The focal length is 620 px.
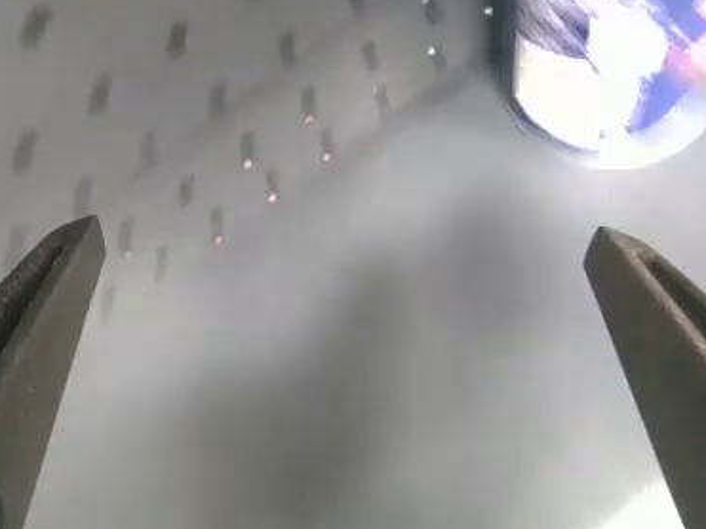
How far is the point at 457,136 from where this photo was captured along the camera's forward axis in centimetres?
22.5

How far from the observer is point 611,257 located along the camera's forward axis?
0.121 m

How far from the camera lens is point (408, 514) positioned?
7.20 inches

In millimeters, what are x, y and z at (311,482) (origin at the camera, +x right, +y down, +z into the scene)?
(-13, 68, 191)

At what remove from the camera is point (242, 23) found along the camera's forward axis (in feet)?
0.564

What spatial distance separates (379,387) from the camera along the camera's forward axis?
0.198 m

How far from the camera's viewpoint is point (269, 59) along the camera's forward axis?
0.186 meters

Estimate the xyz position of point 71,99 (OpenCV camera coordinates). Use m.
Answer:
(-0.074, -0.043, 0.158)

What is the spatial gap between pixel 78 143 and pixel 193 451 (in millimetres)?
104

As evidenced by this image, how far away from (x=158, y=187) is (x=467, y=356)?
0.112m

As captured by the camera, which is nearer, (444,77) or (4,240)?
(4,240)

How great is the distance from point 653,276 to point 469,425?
3.62 inches

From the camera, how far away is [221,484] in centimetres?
19.5

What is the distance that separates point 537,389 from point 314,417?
0.069m

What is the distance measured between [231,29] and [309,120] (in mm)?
49

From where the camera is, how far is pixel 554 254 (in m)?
0.207

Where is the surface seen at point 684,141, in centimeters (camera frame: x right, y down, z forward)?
(10.8, -4.0, 21.5)

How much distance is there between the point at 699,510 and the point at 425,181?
0.145m

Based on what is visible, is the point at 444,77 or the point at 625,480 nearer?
the point at 625,480

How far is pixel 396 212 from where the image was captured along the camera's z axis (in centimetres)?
21.9

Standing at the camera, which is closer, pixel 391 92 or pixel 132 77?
pixel 132 77
